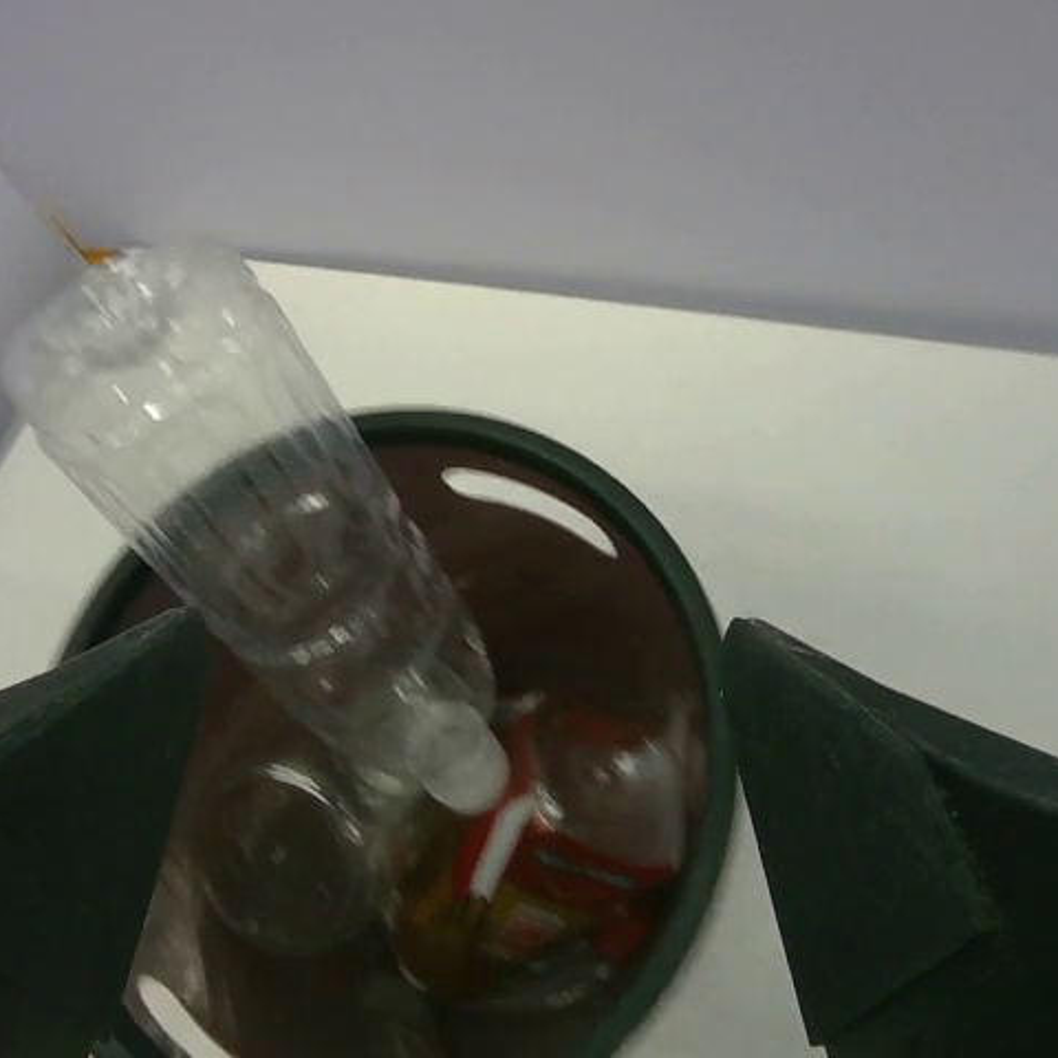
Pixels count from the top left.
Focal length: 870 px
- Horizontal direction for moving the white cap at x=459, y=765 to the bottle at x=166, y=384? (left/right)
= left
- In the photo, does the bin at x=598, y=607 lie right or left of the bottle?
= right
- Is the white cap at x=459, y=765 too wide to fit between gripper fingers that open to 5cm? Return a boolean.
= false
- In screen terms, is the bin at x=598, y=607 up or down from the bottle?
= down
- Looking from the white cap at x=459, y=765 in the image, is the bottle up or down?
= up
